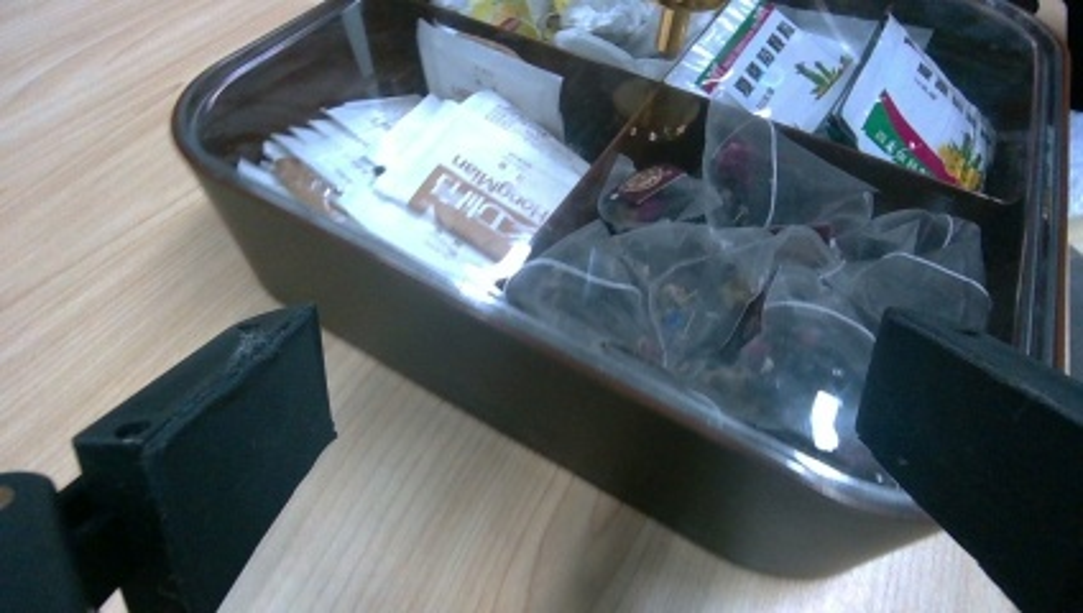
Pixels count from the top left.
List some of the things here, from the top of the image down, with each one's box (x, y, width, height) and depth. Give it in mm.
white green tea packet: [667, 0, 191, 133]; 214 mm
brown plastic organizer tray: [174, 0, 894, 577]; 123 mm
white green tea packet: [835, 15, 161, 177]; 196 mm
white green tea packet: [416, 20, 148, 120]; 222 mm
white green tea packet: [375, 92, 212, 179]; 195 mm
white green tea packet: [322, 95, 99, 56]; 228 mm
white green tea packet: [370, 95, 87, 74]; 226 mm
clear plastic pouch: [702, 97, 172, 138]; 183 mm
white green tea packet: [271, 120, 104, 97]; 214 mm
clear plastic pouch: [598, 156, 107, 76]; 181 mm
white green tea packet: [235, 158, 56, 39]; 201 mm
clear plastic pouch: [825, 209, 166, 120]; 163 mm
clear plastic pouch: [503, 222, 153, 136]; 148 mm
clear plastic pouch: [613, 222, 163, 151]; 159 mm
clear plastic pouch: [697, 266, 189, 217]; 141 mm

